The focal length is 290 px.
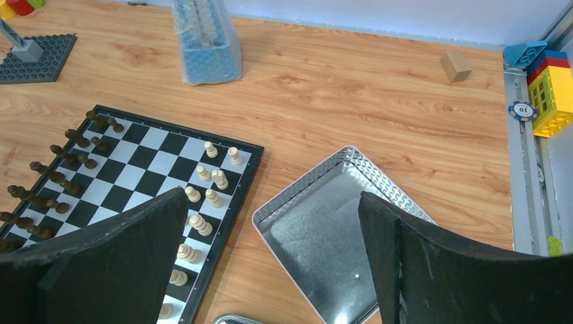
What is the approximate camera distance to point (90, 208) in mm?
410

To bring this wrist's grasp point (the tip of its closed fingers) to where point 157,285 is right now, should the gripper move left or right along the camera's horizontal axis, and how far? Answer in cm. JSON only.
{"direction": "left", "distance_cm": 4.3}

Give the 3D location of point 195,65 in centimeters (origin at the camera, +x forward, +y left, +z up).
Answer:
(49.6, 15.1, 16.2)

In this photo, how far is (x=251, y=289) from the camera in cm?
36.4

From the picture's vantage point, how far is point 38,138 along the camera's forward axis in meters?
0.505

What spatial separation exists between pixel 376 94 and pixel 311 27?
0.690 ft

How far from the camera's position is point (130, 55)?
23.23 inches

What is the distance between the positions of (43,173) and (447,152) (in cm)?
59.4

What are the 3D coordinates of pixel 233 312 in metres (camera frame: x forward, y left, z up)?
(0.353, 0.061, -0.186)

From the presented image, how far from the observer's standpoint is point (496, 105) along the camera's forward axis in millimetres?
466

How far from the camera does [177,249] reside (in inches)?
5.29

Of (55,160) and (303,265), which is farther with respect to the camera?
(55,160)

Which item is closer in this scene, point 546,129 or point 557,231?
point 557,231

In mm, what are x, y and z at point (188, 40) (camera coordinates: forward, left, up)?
(465, 154, 193)

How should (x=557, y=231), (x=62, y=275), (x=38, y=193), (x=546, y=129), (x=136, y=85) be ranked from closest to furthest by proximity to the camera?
1. (x=62, y=275)
2. (x=557, y=231)
3. (x=38, y=193)
4. (x=546, y=129)
5. (x=136, y=85)

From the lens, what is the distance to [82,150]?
1.509 feet

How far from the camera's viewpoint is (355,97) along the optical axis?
495 mm

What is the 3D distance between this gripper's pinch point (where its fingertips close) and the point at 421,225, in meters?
0.076

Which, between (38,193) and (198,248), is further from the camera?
(38,193)

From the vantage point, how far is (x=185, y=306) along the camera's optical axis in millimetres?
341

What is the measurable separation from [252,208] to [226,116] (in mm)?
173

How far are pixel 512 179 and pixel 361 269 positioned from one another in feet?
0.882

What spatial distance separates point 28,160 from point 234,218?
385 millimetres

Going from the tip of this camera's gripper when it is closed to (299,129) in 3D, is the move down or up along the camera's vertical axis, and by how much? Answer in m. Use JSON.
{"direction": "up", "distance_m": 0.069}

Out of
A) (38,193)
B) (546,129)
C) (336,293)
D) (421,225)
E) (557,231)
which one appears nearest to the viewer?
(421,225)

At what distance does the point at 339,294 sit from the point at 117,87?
0.528m

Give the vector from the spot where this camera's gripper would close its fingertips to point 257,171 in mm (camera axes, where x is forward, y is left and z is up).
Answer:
(292, 34, 2)
